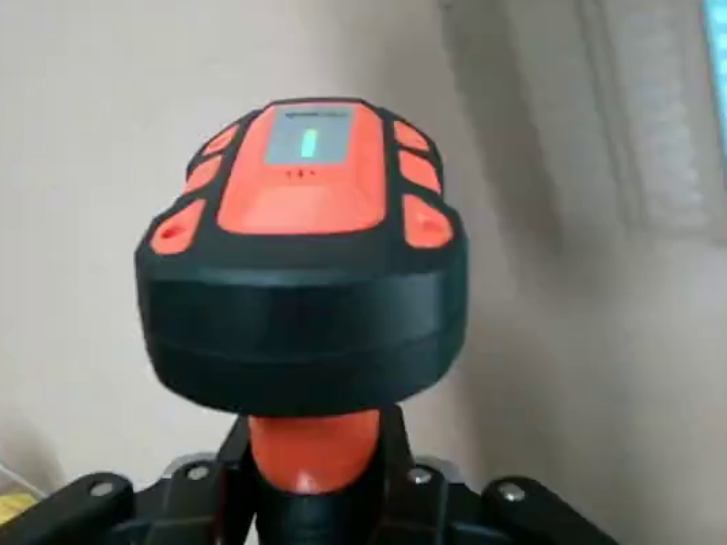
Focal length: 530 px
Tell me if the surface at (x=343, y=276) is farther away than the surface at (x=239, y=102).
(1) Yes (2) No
2
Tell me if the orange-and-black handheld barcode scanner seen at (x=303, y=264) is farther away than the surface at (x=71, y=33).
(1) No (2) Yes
1
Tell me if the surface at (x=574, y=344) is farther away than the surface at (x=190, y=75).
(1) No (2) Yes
2
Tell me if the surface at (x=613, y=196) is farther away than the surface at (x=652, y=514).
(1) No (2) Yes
1
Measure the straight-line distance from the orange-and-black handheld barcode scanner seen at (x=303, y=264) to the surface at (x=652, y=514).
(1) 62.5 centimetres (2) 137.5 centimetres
1
